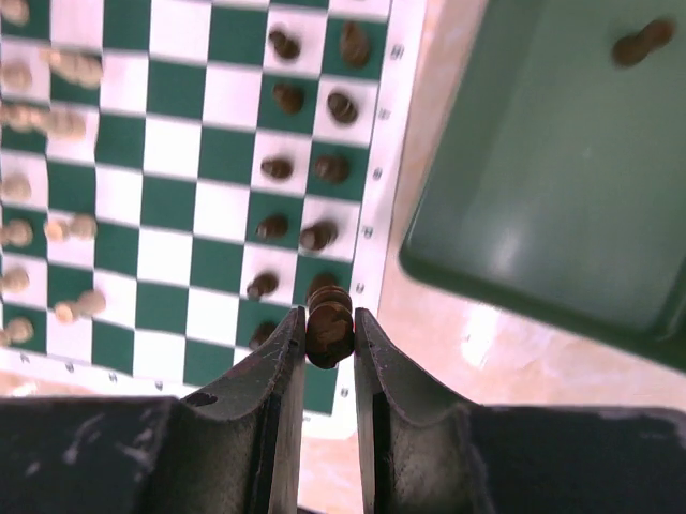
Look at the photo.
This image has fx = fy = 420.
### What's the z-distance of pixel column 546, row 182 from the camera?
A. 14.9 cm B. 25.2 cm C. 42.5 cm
B.

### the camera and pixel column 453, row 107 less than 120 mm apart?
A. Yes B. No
B.

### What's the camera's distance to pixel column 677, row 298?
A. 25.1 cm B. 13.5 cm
A.

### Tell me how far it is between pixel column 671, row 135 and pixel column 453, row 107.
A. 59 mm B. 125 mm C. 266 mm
B.

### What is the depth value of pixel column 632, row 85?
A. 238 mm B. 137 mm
A.

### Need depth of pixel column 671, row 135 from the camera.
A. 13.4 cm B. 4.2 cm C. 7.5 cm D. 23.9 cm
D.

